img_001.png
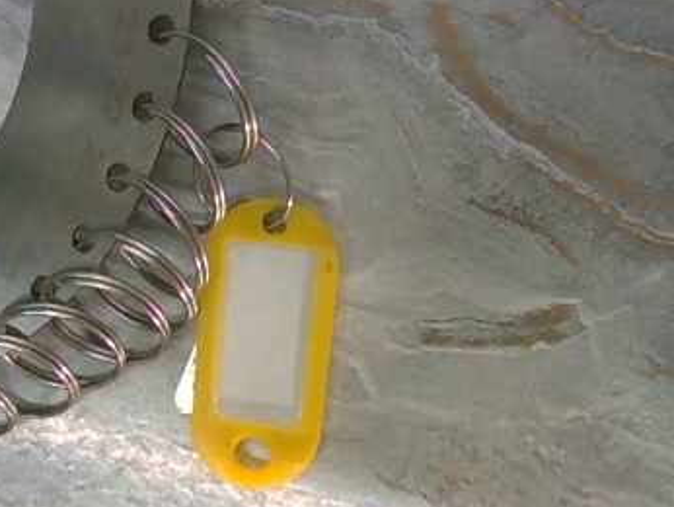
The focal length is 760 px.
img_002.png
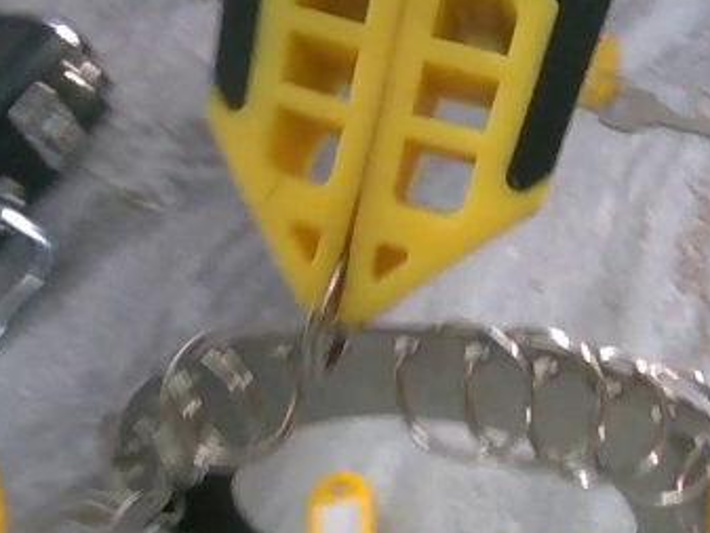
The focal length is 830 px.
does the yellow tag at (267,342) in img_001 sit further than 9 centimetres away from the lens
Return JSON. {"estimate": true}
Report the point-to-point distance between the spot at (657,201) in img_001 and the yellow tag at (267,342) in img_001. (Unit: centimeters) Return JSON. {"estimate_cm": 6.3}
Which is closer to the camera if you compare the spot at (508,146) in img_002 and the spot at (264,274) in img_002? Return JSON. {"estimate": "spot at (508,146) in img_002"}
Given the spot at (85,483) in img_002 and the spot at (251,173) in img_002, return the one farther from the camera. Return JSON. {"estimate": "spot at (85,483) in img_002"}
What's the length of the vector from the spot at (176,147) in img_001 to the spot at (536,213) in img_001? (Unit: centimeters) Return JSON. {"estimate_cm": 5.8}
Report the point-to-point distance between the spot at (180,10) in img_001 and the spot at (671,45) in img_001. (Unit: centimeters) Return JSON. {"estimate_cm": 7.4}
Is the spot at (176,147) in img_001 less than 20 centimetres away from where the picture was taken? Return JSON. {"estimate": true}
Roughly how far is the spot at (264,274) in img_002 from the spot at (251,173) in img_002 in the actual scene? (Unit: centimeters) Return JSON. {"estimate_cm": 24.2}
